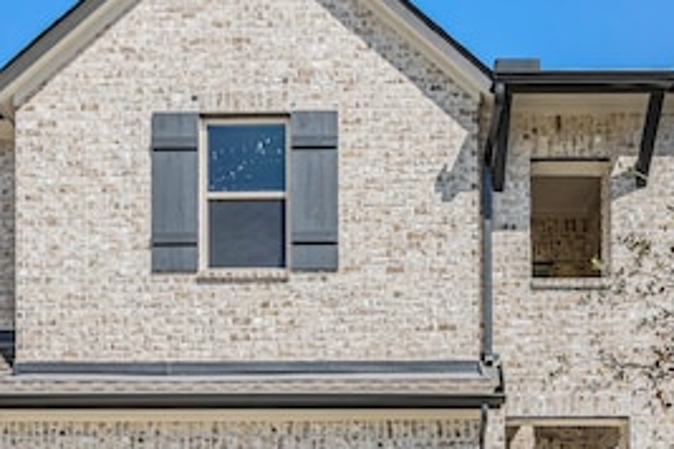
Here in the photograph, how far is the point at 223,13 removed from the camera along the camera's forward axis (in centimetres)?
1406

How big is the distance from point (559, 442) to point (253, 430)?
4.89m

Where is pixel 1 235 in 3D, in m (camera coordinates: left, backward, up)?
(3.82, -14.29, -0.12)

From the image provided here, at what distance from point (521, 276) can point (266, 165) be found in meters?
3.04

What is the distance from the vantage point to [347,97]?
1395 centimetres

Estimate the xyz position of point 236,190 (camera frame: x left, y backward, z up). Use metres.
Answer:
(1.11, -14.00, 0.37)

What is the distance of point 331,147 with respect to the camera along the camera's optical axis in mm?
13844

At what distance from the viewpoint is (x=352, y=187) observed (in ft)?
45.3

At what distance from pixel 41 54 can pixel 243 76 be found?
220 centimetres

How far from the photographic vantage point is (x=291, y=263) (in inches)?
539

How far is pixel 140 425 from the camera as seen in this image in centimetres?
1327

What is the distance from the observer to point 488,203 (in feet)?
45.8

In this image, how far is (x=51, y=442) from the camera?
521 inches

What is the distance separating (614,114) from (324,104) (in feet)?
10.6

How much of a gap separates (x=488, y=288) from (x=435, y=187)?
123cm

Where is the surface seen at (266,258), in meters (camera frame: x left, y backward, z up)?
(0.77, -13.87, -0.37)

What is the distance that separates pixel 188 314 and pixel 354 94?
118 inches

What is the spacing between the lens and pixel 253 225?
1393 cm
